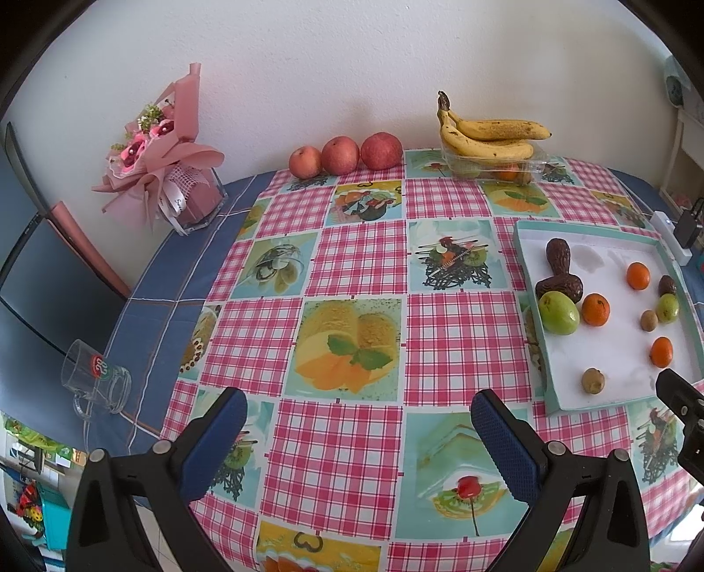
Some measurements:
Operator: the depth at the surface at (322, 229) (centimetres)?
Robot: 39.0 centimetres
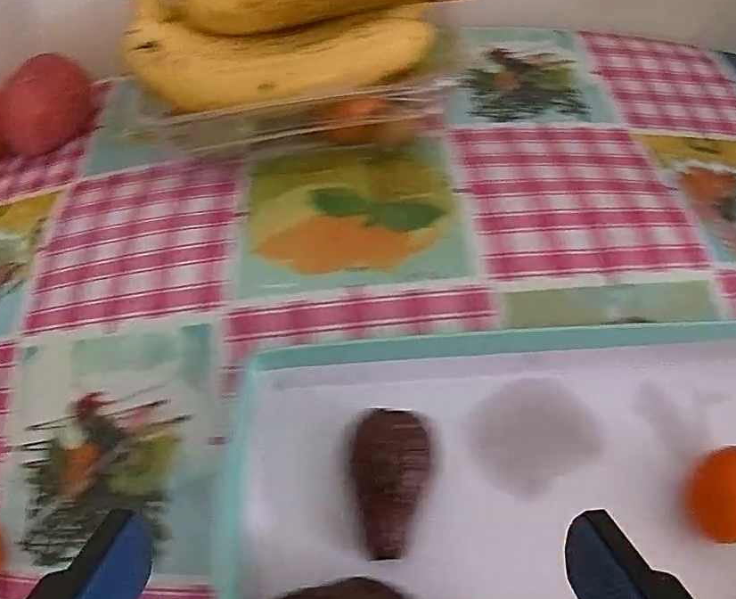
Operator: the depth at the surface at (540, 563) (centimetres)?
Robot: 18.2 centimetres
